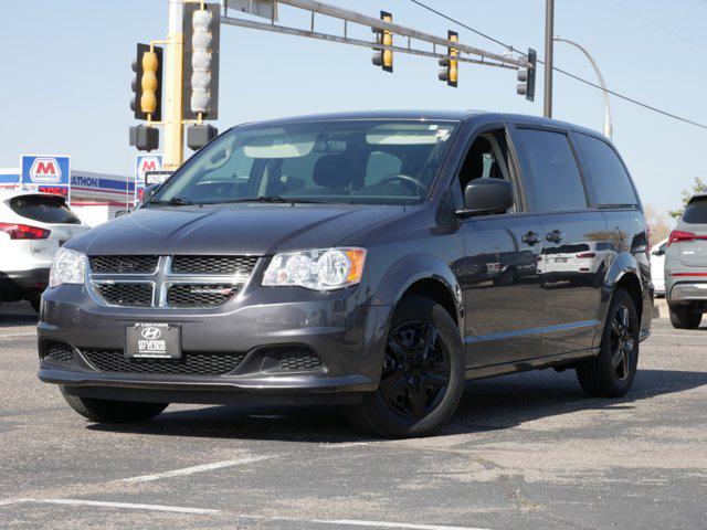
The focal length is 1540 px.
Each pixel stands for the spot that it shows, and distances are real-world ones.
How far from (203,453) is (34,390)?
11.3 ft

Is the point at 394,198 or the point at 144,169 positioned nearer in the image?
the point at 394,198

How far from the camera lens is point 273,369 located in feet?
24.7

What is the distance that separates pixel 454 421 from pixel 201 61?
1428cm

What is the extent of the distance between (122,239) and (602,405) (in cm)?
365

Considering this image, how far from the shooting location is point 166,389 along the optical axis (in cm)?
764

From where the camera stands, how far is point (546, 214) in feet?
31.4

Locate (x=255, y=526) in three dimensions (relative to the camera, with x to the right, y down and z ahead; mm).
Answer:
(-347, 928, 5469)

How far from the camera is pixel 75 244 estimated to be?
8.13 m

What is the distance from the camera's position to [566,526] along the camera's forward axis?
553 centimetres

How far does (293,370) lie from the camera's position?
7539 mm

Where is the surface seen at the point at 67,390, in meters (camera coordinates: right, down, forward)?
(-1.53, 0.67, 8.27)

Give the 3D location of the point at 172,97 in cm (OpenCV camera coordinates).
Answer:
(-270, -250, 2303)

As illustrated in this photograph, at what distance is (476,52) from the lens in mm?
34188

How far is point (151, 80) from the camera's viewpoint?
71.4 feet

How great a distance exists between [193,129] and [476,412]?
12170 mm

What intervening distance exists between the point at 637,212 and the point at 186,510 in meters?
6.31

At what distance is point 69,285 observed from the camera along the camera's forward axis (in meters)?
8.02

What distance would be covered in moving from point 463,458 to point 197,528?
6.91 ft

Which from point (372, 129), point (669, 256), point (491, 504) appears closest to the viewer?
point (491, 504)

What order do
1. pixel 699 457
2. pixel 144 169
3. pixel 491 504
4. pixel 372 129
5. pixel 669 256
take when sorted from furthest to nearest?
pixel 144 169 → pixel 669 256 → pixel 372 129 → pixel 699 457 → pixel 491 504

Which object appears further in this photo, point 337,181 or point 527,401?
point 527,401

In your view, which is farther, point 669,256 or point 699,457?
point 669,256
